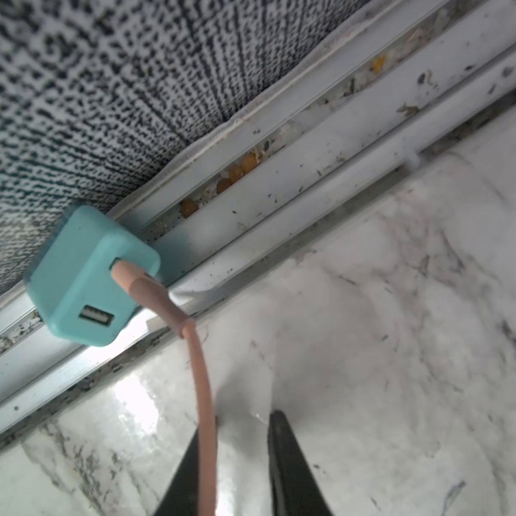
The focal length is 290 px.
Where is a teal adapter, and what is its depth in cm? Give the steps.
Position in the image: (84, 307)
Opposite edges: (53, 333), (123, 228)
Size in the image = √((123 − 53)² + (333 − 228)²) = 126 px
True size ≈ 4.0 cm
Distance = focal length × true size ÷ size in the image = 290 × 4.0 ÷ 126 = 9.2 cm
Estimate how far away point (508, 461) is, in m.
0.094
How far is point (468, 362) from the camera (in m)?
0.091
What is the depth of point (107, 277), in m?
0.097
